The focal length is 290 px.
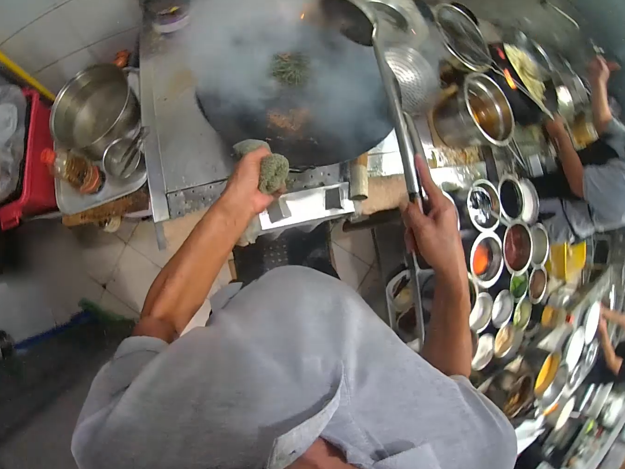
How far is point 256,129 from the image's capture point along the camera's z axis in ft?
1.86

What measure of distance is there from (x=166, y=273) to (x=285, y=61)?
54.9 cm

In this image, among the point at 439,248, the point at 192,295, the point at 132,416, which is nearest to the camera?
the point at 132,416

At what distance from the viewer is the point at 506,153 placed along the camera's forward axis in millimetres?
891

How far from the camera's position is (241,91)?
0.54 meters

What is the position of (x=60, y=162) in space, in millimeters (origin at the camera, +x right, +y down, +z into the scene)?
(-596, -175, 465)

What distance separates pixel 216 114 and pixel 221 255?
306 millimetres

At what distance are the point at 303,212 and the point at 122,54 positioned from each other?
1.09 m

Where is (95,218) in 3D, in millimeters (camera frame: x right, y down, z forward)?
(-629, -46, 656)

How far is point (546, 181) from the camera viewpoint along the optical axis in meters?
0.92

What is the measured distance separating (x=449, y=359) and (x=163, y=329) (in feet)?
1.42

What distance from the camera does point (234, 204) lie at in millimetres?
402

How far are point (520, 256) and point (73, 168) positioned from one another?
1351 millimetres

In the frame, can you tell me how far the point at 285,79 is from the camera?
615 mm

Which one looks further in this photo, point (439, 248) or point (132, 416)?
point (439, 248)

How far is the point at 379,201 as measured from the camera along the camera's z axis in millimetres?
767

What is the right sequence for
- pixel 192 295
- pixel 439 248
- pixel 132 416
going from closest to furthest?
pixel 132 416
pixel 439 248
pixel 192 295

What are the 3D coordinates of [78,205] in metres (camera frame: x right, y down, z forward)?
(-0.665, -0.084, 0.614)

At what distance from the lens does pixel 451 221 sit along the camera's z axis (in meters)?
0.35

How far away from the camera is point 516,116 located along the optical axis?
95.9 cm

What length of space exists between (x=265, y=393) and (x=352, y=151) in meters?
0.44
